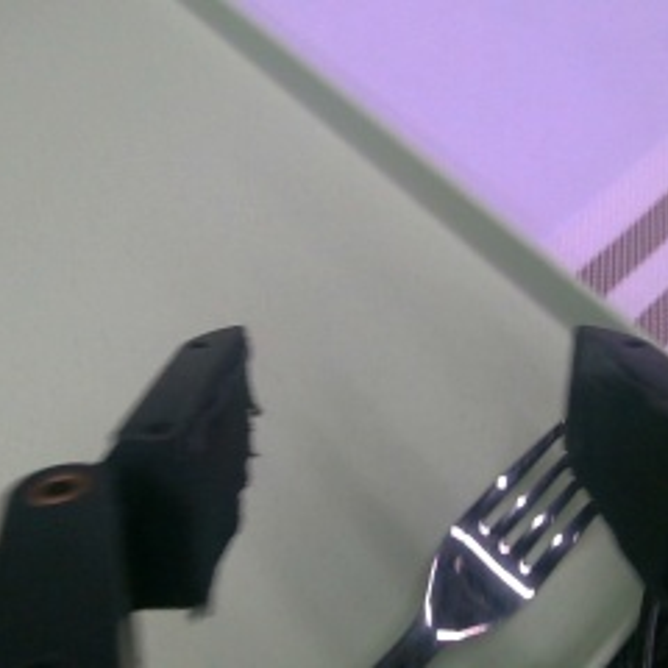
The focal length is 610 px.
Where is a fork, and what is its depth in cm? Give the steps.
Position in the image: (496, 558)
Opposite edges: (450, 529), (527, 597)
Apparent size = √((527 - 450)² + (597 - 529)²) = 103 px
Physical size ≈ 2.4 cm
Distance from the camera = focal length · physical size / apparent size = 610 · 2.4 / 103 = 14.2 cm
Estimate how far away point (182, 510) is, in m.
0.070
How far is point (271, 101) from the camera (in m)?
0.224
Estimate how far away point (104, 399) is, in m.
0.172
